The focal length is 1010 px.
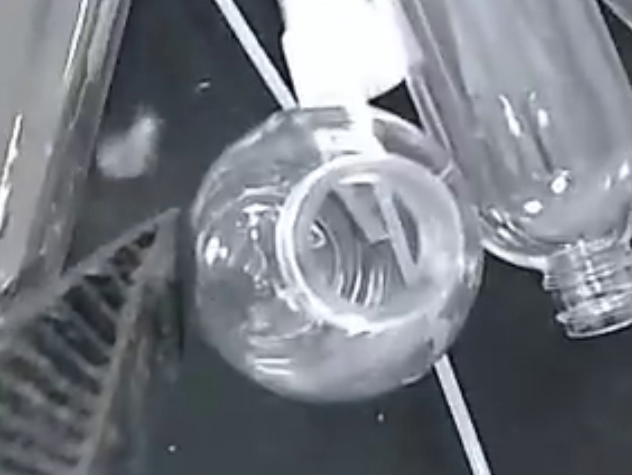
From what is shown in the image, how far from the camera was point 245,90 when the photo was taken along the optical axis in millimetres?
221

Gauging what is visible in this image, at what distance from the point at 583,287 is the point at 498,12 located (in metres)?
0.06

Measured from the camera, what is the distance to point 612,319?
207 mm

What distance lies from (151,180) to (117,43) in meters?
0.03

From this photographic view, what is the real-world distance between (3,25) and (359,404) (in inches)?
4.20

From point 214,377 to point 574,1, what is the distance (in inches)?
4.20

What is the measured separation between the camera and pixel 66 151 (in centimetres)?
19.2

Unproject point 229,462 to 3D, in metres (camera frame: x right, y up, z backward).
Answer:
(-0.018, -0.046, -0.216)

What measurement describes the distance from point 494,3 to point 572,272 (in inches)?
2.19

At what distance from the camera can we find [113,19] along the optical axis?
0.642 feet

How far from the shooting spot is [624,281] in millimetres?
206

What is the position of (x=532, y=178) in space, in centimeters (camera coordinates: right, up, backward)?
(4.3, 1.2, -20.2)

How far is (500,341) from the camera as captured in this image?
0.23 meters

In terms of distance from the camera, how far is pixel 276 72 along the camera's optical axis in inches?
8.76

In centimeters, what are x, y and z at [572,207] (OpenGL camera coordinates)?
(5.0, 0.6, -20.2)

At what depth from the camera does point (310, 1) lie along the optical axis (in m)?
0.21

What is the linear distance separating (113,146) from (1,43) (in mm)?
39

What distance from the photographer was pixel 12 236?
18.7cm
